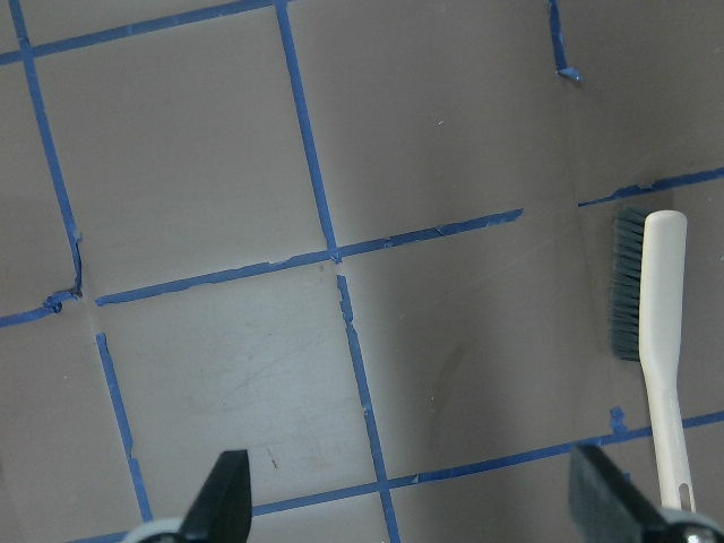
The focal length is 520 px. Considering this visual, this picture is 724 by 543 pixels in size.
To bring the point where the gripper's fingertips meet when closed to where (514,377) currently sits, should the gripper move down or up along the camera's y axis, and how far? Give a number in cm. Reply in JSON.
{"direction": "down", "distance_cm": 4.4}

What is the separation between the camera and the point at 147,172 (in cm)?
49.3

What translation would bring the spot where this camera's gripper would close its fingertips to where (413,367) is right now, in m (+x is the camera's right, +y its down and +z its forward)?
(0.035, 0.034, 0.353)

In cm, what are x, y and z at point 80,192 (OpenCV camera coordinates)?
(-26.8, -7.6, 49.5)

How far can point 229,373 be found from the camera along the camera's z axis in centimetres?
51.3

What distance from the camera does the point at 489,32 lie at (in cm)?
48.2

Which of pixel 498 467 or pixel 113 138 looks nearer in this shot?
pixel 113 138

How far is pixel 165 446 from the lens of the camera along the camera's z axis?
0.519 meters

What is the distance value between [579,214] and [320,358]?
28.4cm

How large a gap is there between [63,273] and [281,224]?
21.4cm

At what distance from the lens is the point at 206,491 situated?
0.121 m

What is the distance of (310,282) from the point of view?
0.504 meters

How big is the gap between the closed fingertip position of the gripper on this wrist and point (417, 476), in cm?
39.3

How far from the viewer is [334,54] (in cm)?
48.4

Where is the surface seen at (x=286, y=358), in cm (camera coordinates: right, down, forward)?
(-7.6, 8.2, 51.1)

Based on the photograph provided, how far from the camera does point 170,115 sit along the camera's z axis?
488 mm

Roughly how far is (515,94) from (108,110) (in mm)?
379

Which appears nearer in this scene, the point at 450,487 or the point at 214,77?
the point at 214,77

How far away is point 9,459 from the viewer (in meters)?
0.519

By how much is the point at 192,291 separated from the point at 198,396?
104 mm

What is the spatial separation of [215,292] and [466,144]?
0.277m

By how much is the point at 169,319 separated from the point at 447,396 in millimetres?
281

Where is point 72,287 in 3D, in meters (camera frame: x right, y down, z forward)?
(-0.280, 0.014, 0.503)

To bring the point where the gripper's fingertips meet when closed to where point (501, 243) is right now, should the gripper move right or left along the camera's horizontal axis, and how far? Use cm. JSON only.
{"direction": "right", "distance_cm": 11.8}
